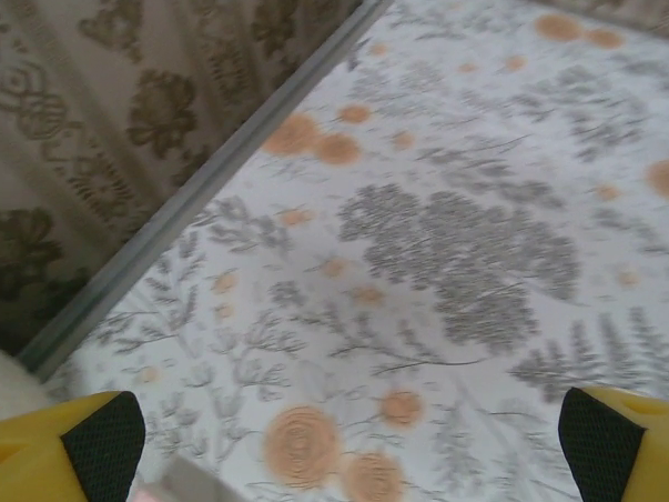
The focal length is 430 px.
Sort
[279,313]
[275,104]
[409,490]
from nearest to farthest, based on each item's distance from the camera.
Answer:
[409,490], [279,313], [275,104]

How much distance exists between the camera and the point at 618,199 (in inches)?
11.43

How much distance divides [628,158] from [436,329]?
0.20 m

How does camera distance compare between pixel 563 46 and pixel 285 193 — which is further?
pixel 563 46

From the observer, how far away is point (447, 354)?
0.24 metres

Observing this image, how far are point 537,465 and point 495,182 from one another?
18.0 centimetres

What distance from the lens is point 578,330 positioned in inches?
9.72

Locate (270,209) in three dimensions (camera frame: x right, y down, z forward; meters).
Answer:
(-0.044, -0.029, 0.301)

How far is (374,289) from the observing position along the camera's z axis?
0.876 feet

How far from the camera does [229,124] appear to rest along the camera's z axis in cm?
39.7

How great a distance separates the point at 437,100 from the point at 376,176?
0.304 ft

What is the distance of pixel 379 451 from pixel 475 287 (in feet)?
0.36

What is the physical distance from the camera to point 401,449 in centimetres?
22.1

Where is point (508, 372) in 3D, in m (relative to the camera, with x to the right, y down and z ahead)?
(0.097, 0.068, 0.238)

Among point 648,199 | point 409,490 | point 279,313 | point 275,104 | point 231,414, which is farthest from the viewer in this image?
point 275,104

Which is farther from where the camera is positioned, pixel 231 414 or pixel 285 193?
pixel 285 193

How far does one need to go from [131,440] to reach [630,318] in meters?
0.27

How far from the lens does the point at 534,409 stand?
227 mm

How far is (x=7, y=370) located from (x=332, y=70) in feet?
1.01

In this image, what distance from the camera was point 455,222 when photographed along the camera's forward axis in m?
0.29

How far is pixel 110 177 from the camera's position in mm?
312

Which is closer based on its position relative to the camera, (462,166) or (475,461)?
(475,461)

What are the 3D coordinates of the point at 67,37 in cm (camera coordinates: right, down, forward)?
(-15.0, -12.0, 24.4)
